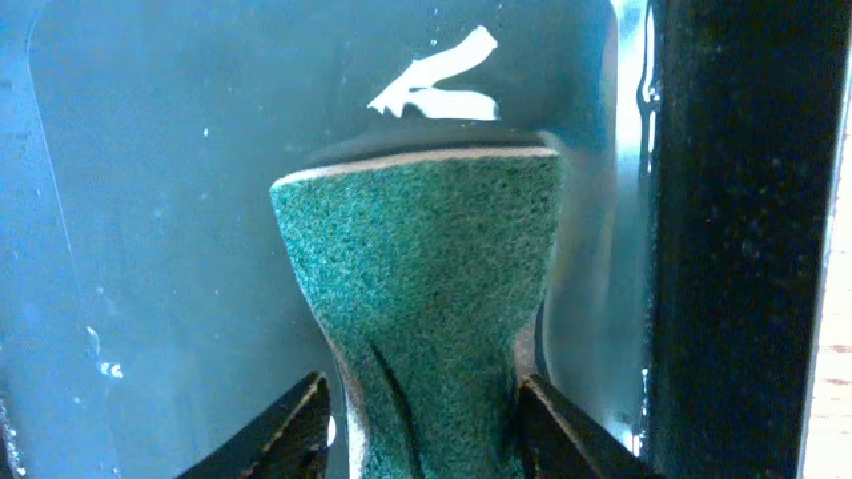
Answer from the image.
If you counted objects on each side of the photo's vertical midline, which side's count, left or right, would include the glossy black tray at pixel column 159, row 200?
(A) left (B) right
(A) left

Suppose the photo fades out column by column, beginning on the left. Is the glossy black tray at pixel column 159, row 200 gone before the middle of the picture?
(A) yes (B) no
(A) yes

